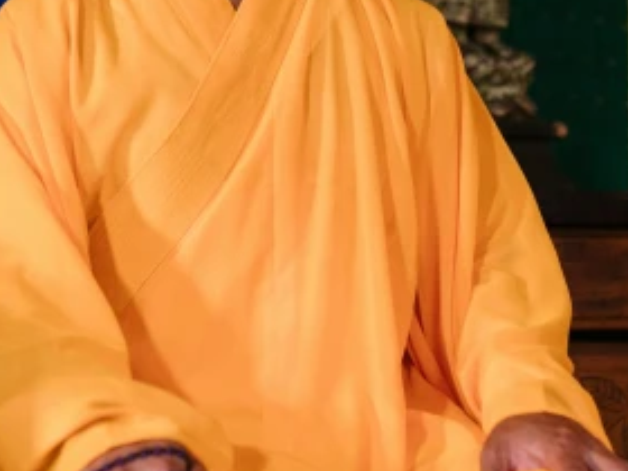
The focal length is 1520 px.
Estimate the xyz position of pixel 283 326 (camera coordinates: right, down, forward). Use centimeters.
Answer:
(-4, 10, 177)

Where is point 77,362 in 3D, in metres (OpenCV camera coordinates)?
(-0.24, 0.13, 1.58)

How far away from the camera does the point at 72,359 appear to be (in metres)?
1.58

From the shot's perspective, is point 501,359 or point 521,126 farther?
point 521,126

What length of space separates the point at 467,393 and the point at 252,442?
11.4 inches

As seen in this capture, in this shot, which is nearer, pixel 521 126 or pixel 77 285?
pixel 77 285

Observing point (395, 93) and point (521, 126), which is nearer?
point (395, 93)

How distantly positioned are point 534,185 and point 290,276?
1308 millimetres

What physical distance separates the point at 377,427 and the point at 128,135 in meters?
0.45

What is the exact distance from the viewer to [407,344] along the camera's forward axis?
6.42 ft

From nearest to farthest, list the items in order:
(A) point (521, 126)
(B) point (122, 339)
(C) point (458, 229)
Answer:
(B) point (122, 339), (C) point (458, 229), (A) point (521, 126)

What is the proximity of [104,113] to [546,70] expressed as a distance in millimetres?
2254

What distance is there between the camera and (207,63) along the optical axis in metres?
1.86

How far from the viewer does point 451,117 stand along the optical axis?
1.99 meters

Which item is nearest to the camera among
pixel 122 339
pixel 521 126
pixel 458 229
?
pixel 122 339

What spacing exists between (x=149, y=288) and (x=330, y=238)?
219 mm

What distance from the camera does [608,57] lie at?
12.9 feet

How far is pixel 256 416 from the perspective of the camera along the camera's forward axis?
5.70 ft

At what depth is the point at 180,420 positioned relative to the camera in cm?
159

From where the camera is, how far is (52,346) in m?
1.60

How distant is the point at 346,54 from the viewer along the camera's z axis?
1.91 metres

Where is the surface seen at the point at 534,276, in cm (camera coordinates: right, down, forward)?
(27, 5, 190)

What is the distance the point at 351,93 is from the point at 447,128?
0.16m
